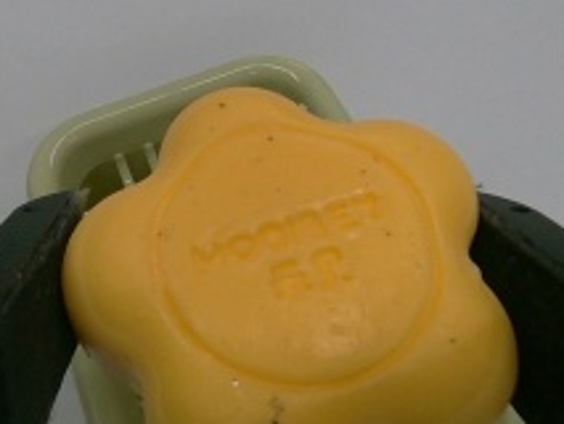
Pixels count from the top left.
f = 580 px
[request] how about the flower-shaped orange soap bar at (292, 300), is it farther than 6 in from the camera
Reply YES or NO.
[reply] NO
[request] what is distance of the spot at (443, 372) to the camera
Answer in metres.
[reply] Depth: 0.071 m.
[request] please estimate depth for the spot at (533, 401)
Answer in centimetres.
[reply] About 8.3 cm from the camera.
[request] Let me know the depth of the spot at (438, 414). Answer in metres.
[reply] 0.071 m.
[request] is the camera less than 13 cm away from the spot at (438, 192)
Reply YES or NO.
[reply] YES
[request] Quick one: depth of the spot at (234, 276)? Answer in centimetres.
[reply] Somewhere near 7.2 cm.
